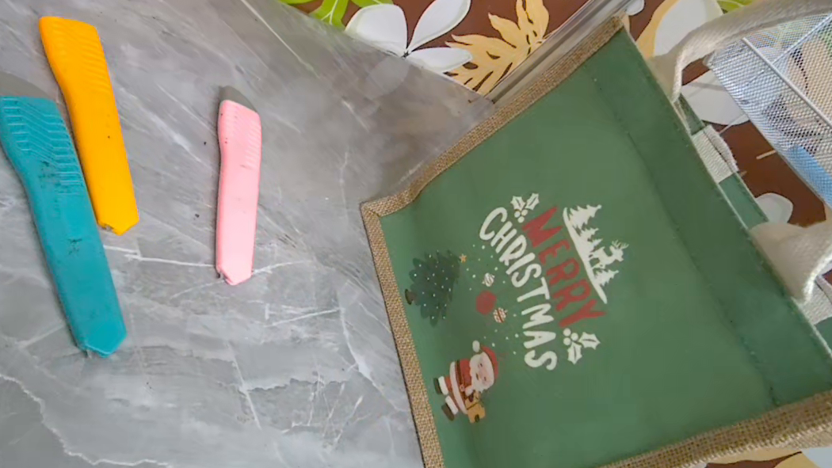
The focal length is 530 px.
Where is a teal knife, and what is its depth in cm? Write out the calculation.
Position in the image: (28, 118)
Edge pixels: (12, 75), (114, 351)
Span in the image = √((114 - 12)² + (351 - 75)²) = 294 px
Physical span ≈ 16.4 cm
Depth = focal length · physical span / span in the image = 530 · 16.4 / 294 = 29.6 cm
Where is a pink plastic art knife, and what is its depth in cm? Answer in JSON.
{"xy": [240, 131], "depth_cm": 39.4}
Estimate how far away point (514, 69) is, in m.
0.86
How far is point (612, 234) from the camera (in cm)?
31.8
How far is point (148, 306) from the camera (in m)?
0.29
